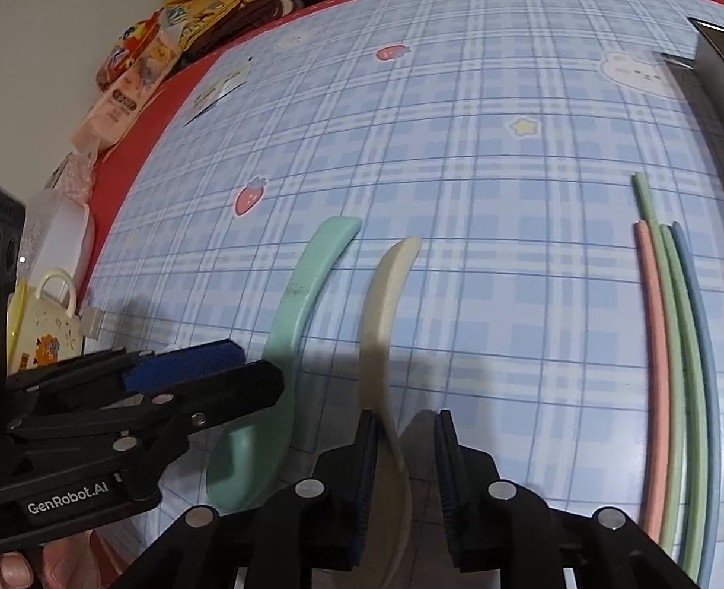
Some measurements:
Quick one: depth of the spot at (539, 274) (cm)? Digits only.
13.3
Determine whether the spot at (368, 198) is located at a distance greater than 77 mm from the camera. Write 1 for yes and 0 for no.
1
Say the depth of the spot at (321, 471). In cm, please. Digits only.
8.7
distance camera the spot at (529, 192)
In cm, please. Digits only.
14.9
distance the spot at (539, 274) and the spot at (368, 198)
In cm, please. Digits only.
9.5
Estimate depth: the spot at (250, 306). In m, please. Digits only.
0.190
